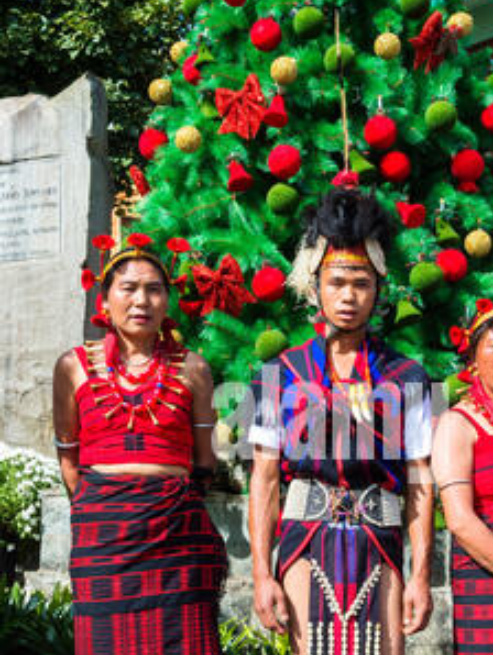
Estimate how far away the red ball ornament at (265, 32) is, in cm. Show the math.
Edge pixels: (265, 17), (265, 51)
Actual size ~ 15.0 cm
Size in pixels = 51 - 17 = 34 px
Focal length ~ 990 px
Distance = focal length * actual size / size in pixels = 990 * 15.0 / 34 = 436.8 cm
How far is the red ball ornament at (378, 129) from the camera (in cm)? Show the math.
Edge pixels: (380, 113), (380, 150)
Actual size ~ 15.9 cm
Size in pixels = 150 - 113 = 37 px
Distance = focal length * actual size / size in pixels = 990 * 15.9 / 37 = 425.4 cm
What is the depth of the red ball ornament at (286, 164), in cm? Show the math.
Edge pixels: (284, 143), (284, 181)
Actual size ~ 16.3 cm
Size in pixels = 181 - 143 = 38 px
Distance = focal length * actual size / size in pixels = 990 * 16.3 / 38 = 424.7 cm
